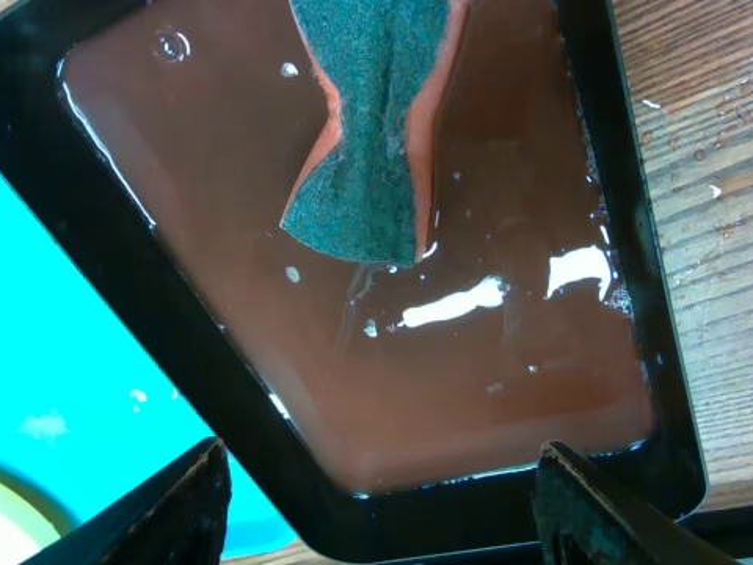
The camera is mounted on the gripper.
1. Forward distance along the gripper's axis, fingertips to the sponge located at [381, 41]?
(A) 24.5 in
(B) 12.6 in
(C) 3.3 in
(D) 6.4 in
(C)
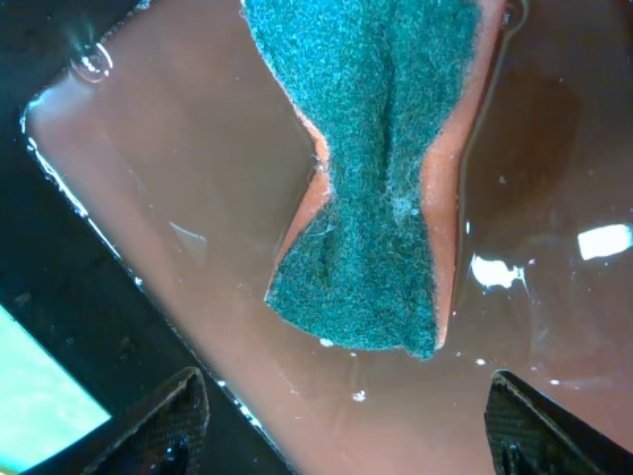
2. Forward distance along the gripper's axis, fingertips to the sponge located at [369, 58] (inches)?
0.5 in
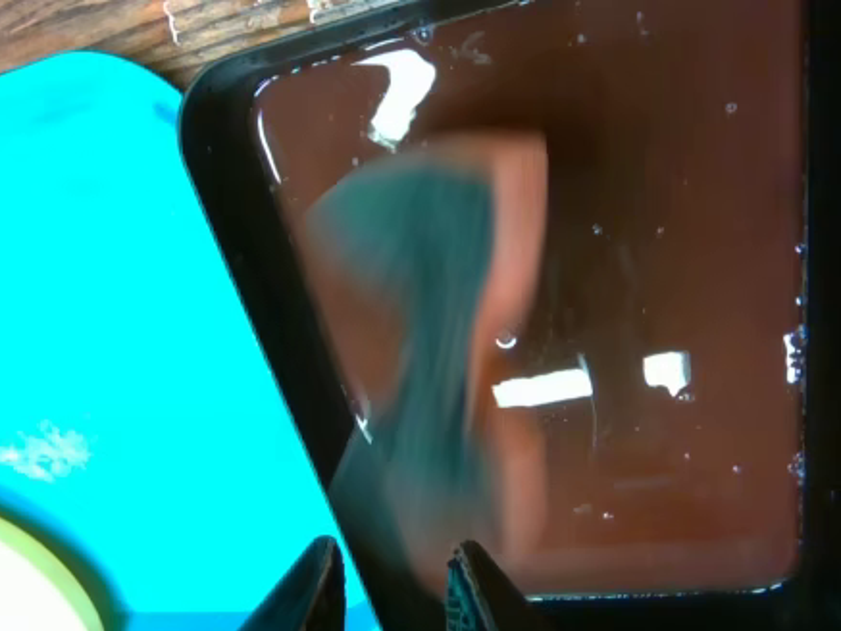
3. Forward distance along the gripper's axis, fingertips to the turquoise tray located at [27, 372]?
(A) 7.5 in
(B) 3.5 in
(A)
